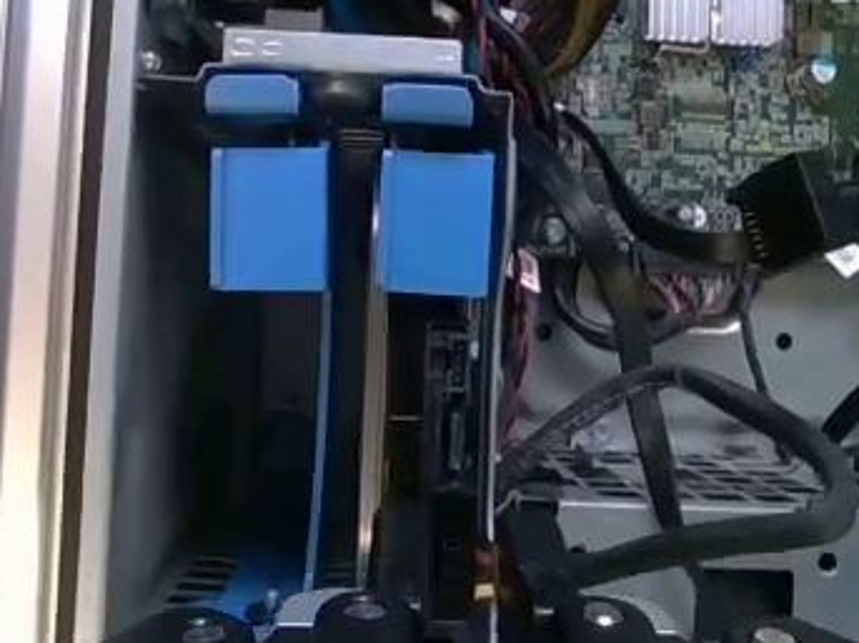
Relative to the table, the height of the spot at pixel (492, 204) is 0.16 m.
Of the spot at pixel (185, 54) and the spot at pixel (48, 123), the spot at pixel (48, 123) is lower.
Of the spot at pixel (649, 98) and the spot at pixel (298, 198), the spot at pixel (298, 198) is higher.
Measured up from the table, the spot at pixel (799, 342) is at 0.02 m.
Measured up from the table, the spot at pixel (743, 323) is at 0.02 m.
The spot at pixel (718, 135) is 0.03 m above the table.
